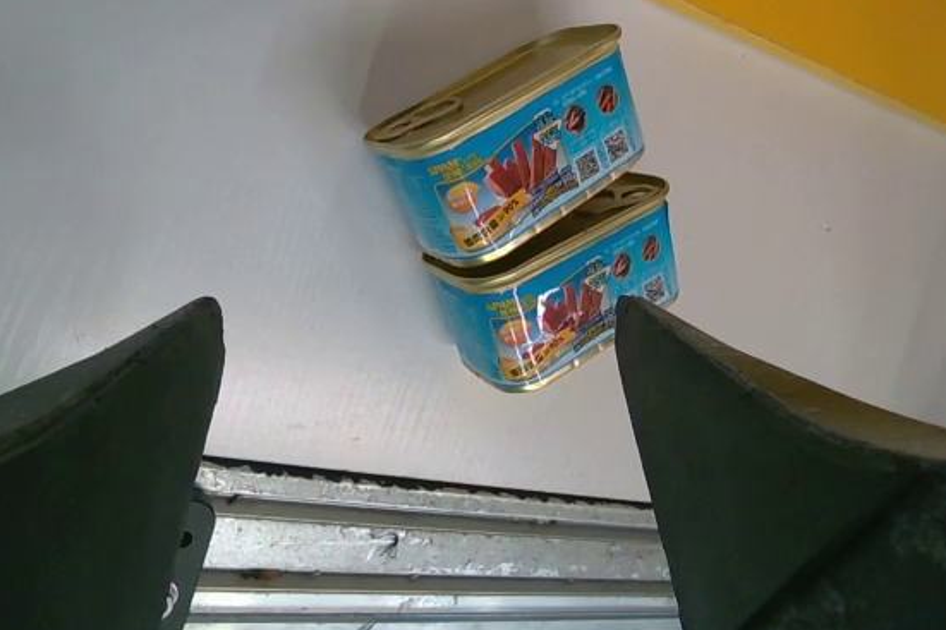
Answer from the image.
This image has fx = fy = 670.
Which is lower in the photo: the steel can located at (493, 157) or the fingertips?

the fingertips

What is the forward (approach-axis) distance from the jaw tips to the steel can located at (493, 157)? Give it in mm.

approximately 82 millimeters

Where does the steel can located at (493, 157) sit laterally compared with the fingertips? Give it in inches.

1.0 inches to the right

